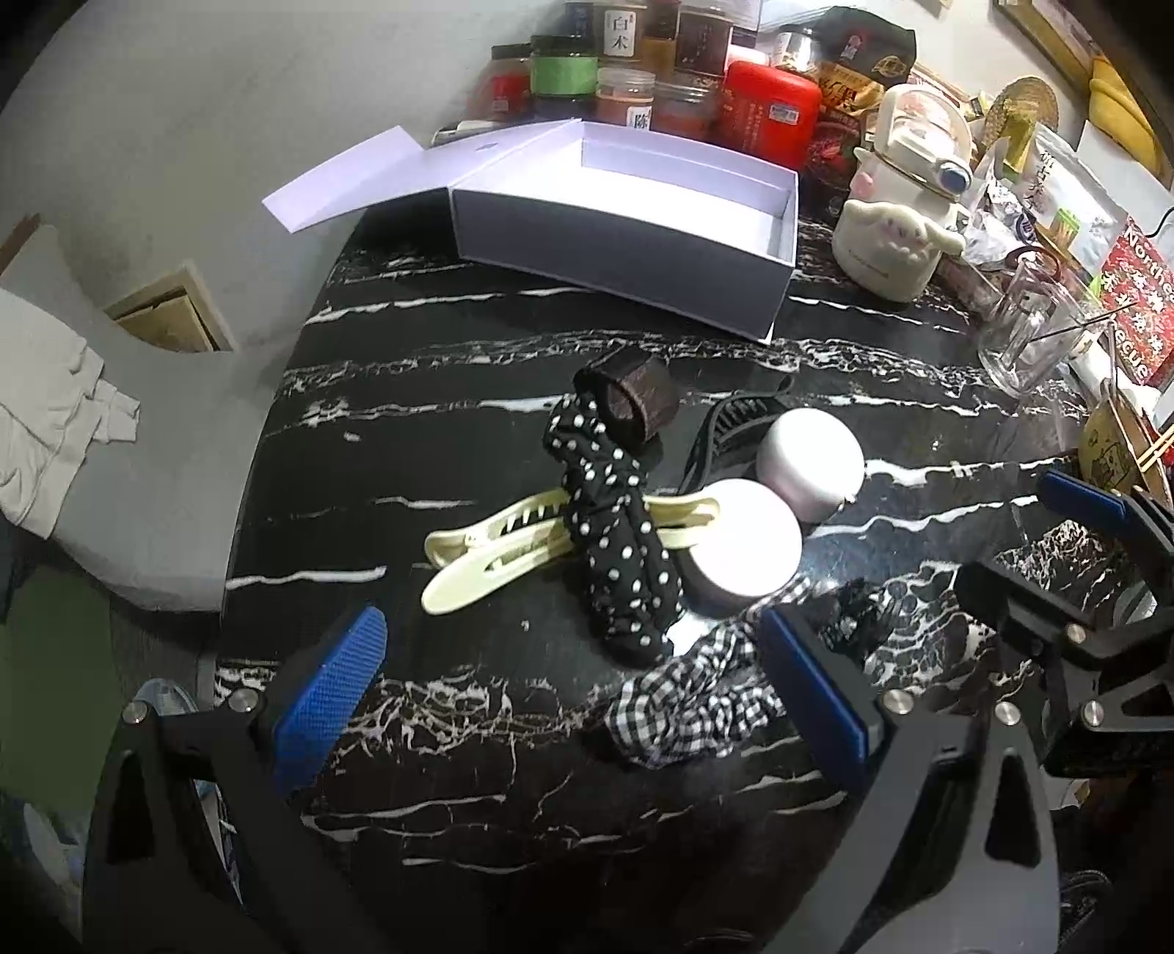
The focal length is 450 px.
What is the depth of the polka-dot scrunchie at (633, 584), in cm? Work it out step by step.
Actual size ~ 2.7 cm
Edge pixels: (573, 541), (650, 519)
Apparent size = sqrt((650 - 573)**2 + (541 - 519)**2) = 80 px
Depth = focal length * actual size / apparent size = 450 * 2.7 / 80 = 15.2 cm
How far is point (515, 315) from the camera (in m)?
0.263
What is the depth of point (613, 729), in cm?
12.2
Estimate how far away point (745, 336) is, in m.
0.257
